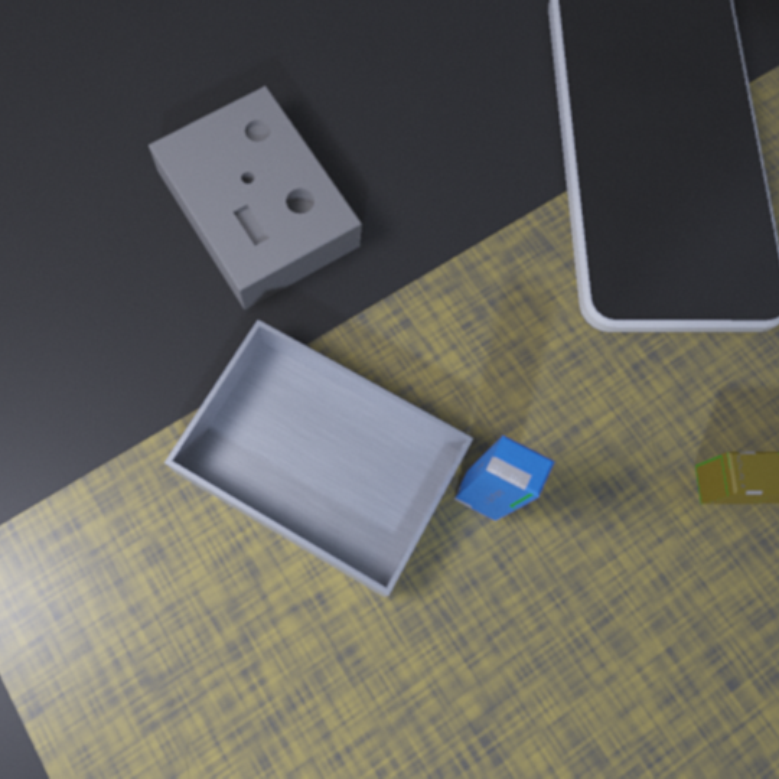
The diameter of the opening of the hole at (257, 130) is 0.4 in.
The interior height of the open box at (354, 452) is 0.7 in.
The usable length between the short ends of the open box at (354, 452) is 3.2 in.
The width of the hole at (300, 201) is 0.4 in.
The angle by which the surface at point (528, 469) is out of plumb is 90°.
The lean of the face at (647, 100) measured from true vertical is 90°.
